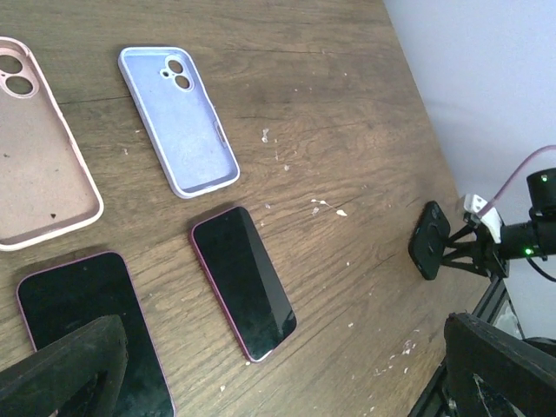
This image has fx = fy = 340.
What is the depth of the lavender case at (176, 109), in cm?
33.6
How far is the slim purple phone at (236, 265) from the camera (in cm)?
34.2
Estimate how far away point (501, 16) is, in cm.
65.7
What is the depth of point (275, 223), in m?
0.393
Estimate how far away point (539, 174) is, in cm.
51.8
